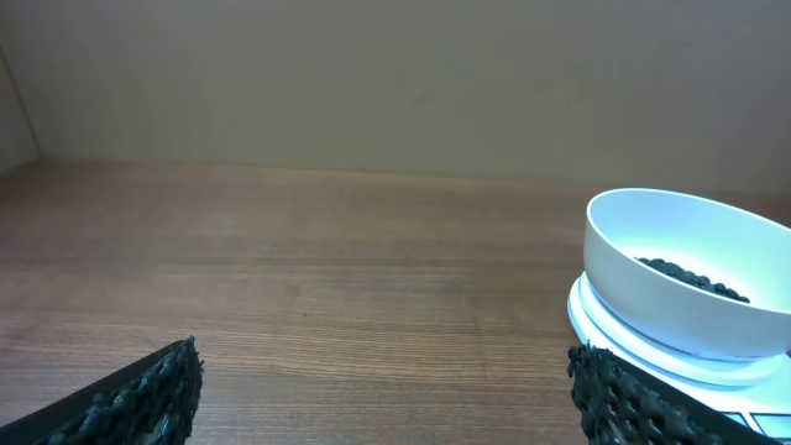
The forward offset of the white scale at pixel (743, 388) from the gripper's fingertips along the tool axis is 0.124 metres.
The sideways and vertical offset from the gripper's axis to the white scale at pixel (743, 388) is 0.237 metres to the right and 0.148 metres down.
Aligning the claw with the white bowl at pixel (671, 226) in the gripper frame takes 0.254 metres to the right and 0.092 metres down.
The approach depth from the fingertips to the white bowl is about 0.258 metres.
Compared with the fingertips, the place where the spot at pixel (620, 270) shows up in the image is higher.
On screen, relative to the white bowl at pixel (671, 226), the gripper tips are lower.
